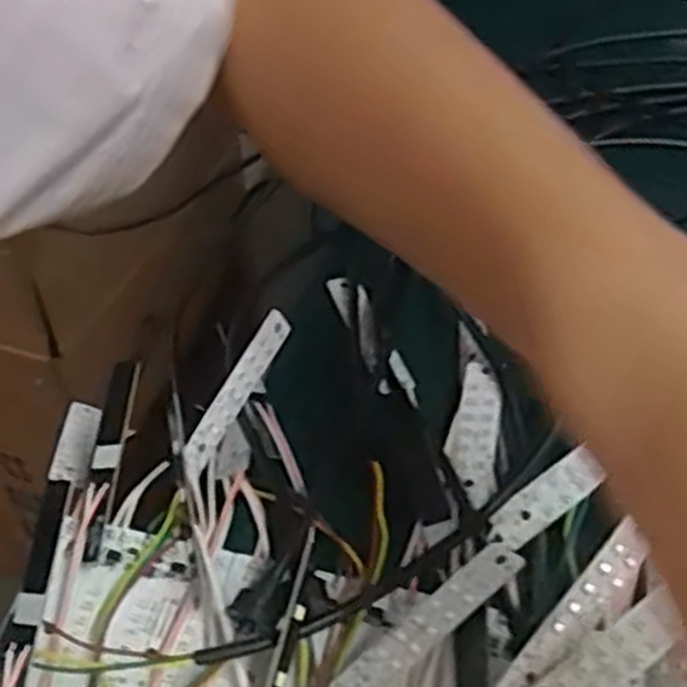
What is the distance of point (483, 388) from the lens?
0.986ft

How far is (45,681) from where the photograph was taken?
0.763 ft

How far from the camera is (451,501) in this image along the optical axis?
26.6 cm

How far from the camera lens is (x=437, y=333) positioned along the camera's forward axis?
32.7 cm

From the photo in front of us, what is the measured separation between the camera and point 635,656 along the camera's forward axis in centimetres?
22.5

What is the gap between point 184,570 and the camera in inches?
10.19

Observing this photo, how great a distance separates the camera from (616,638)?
22.7 cm

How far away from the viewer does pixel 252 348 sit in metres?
0.291

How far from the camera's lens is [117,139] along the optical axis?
26.9 centimetres
